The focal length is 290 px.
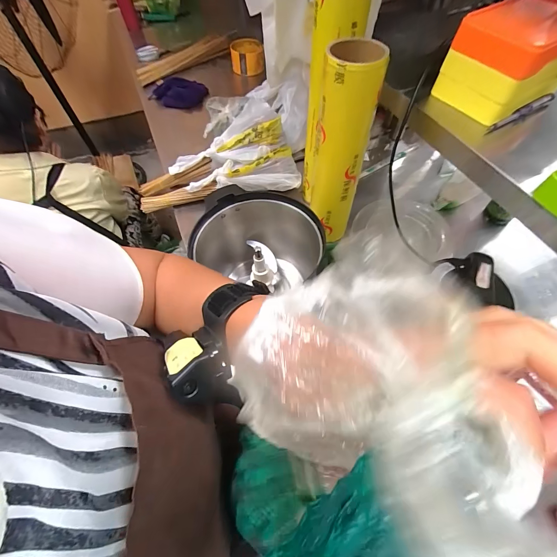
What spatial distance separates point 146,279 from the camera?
284mm

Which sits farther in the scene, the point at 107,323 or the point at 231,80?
the point at 231,80

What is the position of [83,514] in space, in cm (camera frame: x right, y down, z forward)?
(-9.5, 11.5, 14.4)

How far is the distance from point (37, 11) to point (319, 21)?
60.60 inches

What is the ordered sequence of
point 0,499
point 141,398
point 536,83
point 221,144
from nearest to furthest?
point 0,499, point 141,398, point 536,83, point 221,144

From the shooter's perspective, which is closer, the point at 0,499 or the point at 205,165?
the point at 0,499

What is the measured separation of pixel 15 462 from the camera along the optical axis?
0.445ft

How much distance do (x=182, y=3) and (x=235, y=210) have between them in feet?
4.637

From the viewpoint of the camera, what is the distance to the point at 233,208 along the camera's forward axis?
1.821ft

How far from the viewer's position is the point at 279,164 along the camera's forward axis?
71.6 cm

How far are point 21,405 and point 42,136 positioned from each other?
3.117 feet

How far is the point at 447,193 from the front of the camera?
28.46 inches

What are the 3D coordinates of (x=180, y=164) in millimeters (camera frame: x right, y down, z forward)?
(-250, -293, 755)

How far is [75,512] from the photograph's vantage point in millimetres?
141

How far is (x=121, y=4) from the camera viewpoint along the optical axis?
4.262ft

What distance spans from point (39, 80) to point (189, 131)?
87.4cm

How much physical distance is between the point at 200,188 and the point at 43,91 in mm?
1306

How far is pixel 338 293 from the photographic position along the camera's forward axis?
4.93 inches

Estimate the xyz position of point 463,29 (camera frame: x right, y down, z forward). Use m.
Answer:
(0.261, -0.352, 0.417)

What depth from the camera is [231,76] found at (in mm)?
1111

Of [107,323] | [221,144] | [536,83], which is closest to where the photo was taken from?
[107,323]

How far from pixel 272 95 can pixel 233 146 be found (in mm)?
249

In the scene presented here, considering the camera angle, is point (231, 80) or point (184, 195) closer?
point (184, 195)
